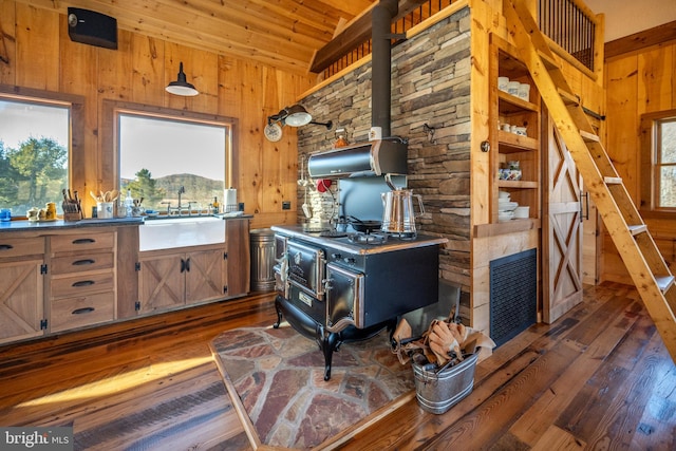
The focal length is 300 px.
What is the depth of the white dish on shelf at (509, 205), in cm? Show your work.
Opposite edges: (498, 205), (518, 205)
Physical span ≈ 17.1 cm
Span in the image = 518 − 498 = 20 px
Distance = focal length × physical span / span in the image = 300 × 17.1 / 20 = 256.5 cm
